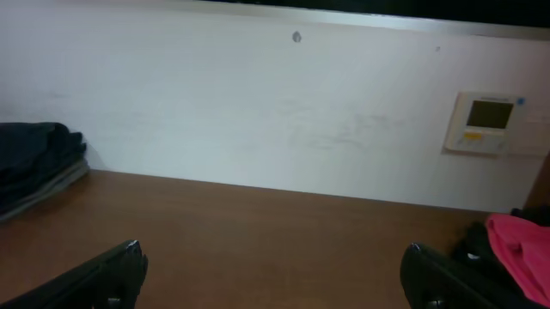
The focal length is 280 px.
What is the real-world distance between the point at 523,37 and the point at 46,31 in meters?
0.95

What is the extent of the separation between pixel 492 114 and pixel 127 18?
770mm

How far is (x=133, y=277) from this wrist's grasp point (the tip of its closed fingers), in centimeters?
4.5

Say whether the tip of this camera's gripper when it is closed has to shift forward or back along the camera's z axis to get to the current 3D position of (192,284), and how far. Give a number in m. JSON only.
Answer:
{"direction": "forward", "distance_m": 0.270}

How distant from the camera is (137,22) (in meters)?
0.56

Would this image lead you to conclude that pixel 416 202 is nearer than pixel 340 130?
No

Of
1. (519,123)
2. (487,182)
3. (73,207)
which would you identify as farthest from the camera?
(487,182)

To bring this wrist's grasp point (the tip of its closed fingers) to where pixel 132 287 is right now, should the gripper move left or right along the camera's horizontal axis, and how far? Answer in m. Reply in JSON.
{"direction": "left", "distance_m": 0.044}

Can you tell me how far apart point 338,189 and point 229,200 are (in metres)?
0.25

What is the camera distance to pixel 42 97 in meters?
0.63

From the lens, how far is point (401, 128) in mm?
595

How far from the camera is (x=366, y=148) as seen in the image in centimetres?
61.4

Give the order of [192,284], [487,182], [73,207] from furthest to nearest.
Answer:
[487,182] → [73,207] → [192,284]

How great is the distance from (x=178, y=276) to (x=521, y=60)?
72.0cm

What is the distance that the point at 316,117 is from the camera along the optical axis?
0.60 metres

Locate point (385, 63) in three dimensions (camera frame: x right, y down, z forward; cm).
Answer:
(22.6, -18.0, 55.5)

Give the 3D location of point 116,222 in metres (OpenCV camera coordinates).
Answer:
(-0.271, 0.120, 0.480)

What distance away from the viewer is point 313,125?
0.61 meters

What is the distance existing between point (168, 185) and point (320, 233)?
0.35 metres

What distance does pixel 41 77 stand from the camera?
612 millimetres

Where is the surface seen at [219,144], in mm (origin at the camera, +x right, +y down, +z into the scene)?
(-120, -21, 634)

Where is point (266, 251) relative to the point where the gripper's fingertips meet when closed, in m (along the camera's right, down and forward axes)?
(-0.009, 0.121, 0.350)

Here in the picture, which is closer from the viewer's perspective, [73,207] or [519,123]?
[73,207]

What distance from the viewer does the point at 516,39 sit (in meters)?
0.52

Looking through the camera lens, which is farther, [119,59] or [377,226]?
[119,59]

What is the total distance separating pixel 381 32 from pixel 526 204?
51.8 centimetres

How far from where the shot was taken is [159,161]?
25.93 inches
